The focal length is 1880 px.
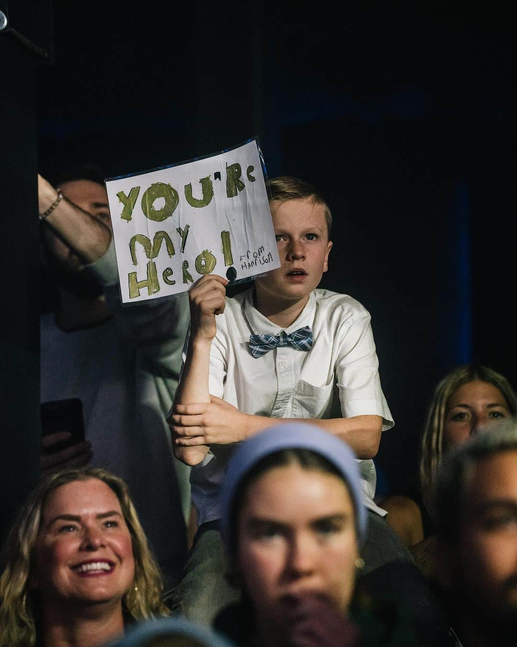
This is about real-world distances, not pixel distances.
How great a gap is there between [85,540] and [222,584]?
38 cm

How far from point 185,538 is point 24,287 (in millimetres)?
1990

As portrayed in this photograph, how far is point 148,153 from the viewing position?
834 cm

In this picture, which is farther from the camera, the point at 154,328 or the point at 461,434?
the point at 154,328

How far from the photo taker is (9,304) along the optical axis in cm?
598

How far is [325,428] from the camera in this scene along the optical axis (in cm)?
529

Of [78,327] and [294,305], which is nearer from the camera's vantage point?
[294,305]

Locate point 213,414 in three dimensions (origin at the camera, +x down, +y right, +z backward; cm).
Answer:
(25, -12, -517)

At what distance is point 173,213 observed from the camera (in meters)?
5.64

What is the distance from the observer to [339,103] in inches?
319

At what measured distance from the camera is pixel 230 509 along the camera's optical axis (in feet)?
10.8

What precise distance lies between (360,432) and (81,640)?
111cm

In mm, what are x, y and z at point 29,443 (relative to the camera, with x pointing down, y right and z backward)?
(385, -739, -6051)

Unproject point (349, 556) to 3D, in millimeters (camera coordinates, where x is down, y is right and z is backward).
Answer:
(391, 153, -3158)

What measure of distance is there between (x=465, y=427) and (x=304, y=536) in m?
3.22

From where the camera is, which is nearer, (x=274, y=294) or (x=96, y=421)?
(x=274, y=294)

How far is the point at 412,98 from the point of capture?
794 centimetres

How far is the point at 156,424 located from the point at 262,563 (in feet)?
16.1

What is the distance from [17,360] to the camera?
237 inches

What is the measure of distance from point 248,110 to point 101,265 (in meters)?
1.07

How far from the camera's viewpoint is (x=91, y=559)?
4.83 meters

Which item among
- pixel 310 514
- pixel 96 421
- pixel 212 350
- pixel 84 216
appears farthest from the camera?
pixel 96 421

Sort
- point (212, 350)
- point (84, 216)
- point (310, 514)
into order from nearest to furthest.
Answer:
point (310, 514), point (212, 350), point (84, 216)
